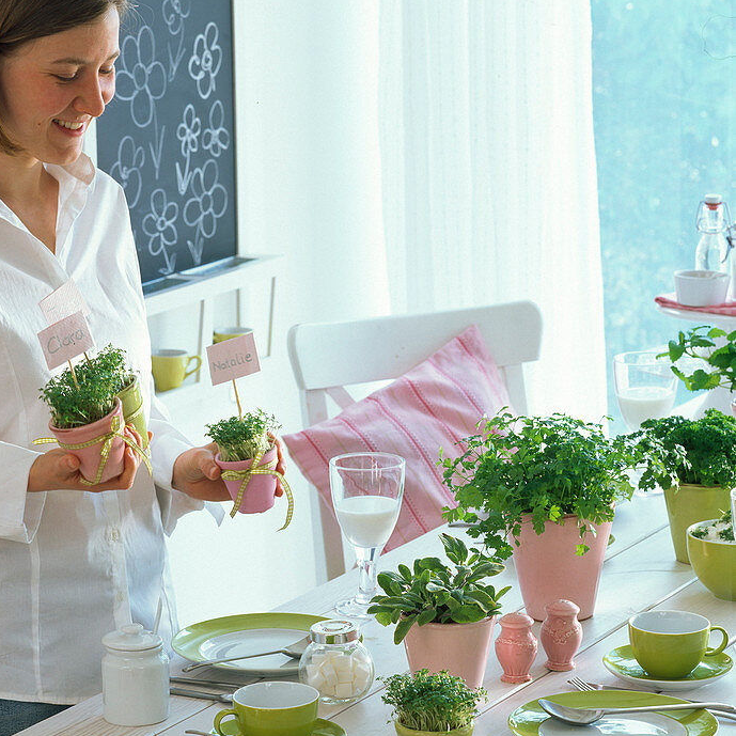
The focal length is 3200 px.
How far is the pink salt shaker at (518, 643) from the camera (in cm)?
371.7
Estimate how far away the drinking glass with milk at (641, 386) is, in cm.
432.9
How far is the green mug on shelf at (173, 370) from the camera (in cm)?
520.3
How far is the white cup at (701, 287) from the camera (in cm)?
512.7
